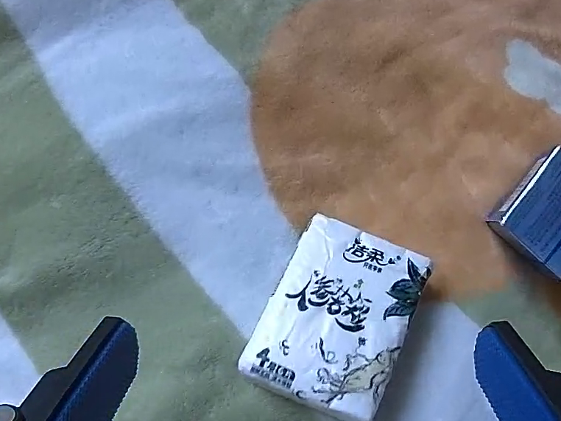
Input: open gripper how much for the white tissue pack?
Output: 4.5 cm
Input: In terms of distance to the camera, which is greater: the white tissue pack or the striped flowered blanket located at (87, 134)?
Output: the striped flowered blanket
